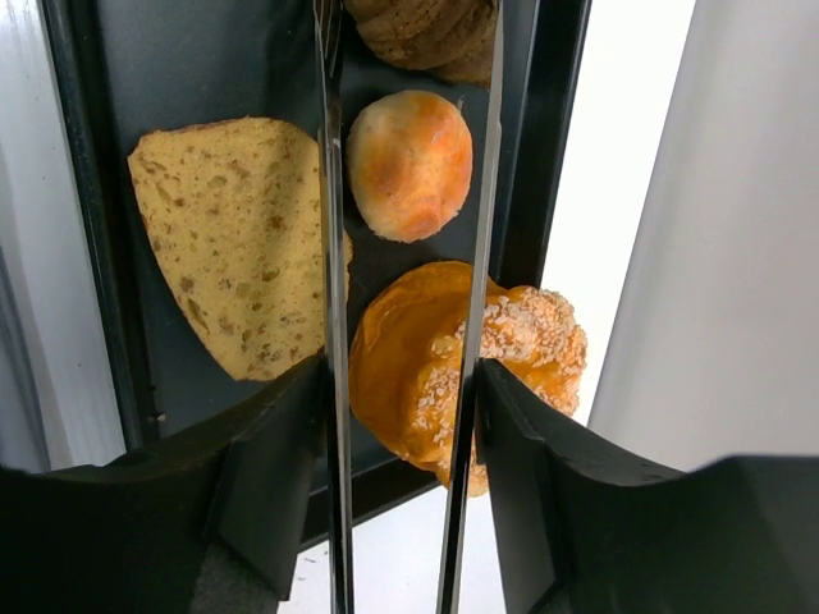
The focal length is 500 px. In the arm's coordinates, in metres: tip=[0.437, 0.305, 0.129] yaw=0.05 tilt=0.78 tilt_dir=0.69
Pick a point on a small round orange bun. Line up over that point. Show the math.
Small round orange bun: pixel (410, 164)
Spot straight below the gripper: (280, 280)
Error right in the picture: about 0.057 m
Error up in the picture: about 0.043 m
Picture right, in the arm's axes = (cos(yaw), sin(yaw)) = (cos(0.05), sin(0.05)) = (0.999, 0.050)
Picture up, in the arm's axes = (-sin(yaw), cos(yaw)) = (-0.050, 0.999)
Move = error right * picture right + error up * picture up = 0.057 * (0.999, 0.050) + 0.043 * (-0.050, 0.999) = (0.055, 0.046) m
Target = tip + move = (0.437, 0.305) + (0.055, 0.046) = (0.492, 0.351) m
Length of the move = sqrt(0.055^2 + 0.046^2) = 0.072 m
Lined up to begin with (within 0.02 m)? 0.072 >= 0.02, so no
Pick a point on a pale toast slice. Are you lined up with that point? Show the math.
Pale toast slice: pixel (230, 243)
Spot straight below the gripper: (280, 280)
Error right in the picture: about -0.018 m
Error up in the picture: about 0.020 m
Picture right, in the arm's axes = (cos(yaw), sin(yaw)) = (cos(0.05), sin(0.05)) = (0.999, 0.050)
Picture up, in the arm's axes = (-sin(yaw), cos(yaw)) = (-0.050, 0.999)
Move = error right * picture right + error up * picture up = -0.018 * (0.999, 0.050) + 0.020 * (-0.050, 0.999) = (-0.019, 0.019) m
Target = tip + move = (0.437, 0.305) + (-0.019, 0.019) = (0.418, 0.324) m
Length of the move = sqrt((-0.019)^2 + 0.019^2) = 0.027 m
Lined up (within 0.02 m)? 0.027 >= 0.02, so no
